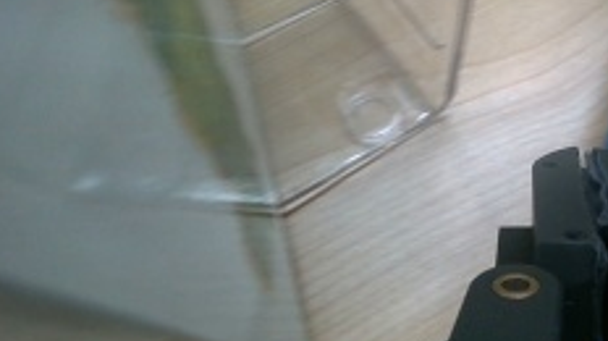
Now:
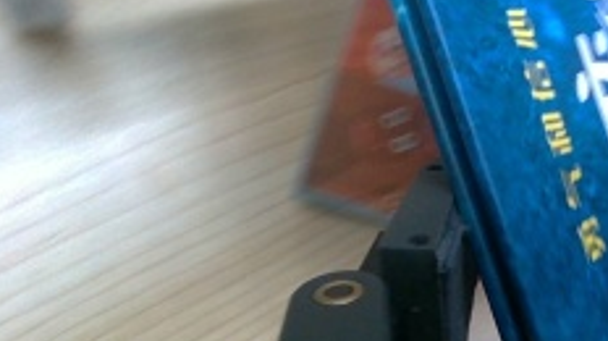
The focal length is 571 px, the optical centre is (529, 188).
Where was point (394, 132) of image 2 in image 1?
out of view
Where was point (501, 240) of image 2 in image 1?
moved
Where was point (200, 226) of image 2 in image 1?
out of view
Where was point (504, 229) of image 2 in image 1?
moved
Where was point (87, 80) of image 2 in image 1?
out of view
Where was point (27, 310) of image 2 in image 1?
out of view
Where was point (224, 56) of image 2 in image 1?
out of view
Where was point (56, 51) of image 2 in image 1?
out of view
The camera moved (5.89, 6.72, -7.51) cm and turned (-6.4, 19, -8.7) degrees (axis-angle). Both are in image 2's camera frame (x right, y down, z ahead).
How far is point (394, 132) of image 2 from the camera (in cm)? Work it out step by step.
Same point in image 1: out of view, so can't triangulate
Depth by eye ≈ 21.3 cm
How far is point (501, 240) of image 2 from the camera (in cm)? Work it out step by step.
Same point in image 1: it moved, so can't triangulate
Depth by eye ≈ 8.3 cm
